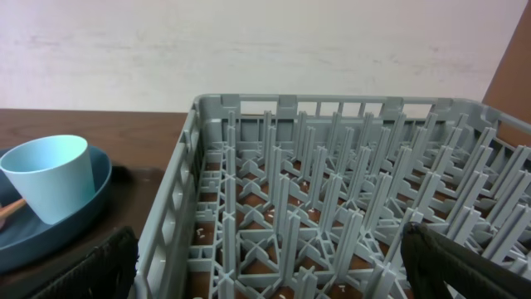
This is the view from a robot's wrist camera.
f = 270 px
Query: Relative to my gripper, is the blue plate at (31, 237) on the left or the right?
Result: left
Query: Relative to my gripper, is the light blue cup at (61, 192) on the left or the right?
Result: left
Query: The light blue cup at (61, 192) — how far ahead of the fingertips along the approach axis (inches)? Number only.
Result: 6.4
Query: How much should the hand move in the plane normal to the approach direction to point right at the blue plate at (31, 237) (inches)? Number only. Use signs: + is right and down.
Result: -8.1, 3.9
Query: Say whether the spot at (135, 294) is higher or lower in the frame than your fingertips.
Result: lower
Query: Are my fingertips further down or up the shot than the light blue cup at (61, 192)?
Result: down
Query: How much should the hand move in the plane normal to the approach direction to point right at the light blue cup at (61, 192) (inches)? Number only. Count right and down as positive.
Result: -8.4, 3.4
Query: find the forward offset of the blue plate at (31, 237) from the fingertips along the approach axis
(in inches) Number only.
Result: 4.3
